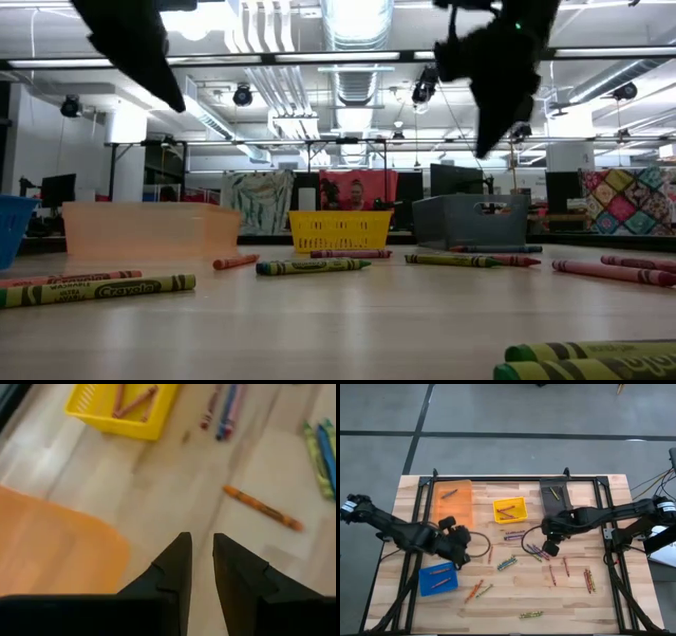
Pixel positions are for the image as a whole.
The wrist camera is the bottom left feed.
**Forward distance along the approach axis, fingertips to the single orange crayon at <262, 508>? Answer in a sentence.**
Depth-wise, along the approach, the single orange crayon at <262, 508> lies in front of the fingers by 14.5 cm.

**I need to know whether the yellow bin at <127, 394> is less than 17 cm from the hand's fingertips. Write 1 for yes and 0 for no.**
0

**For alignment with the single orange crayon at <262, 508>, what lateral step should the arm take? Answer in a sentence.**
The off-center distance of the single orange crayon at <262, 508> from the gripper centerline is 7.6 cm to the right.

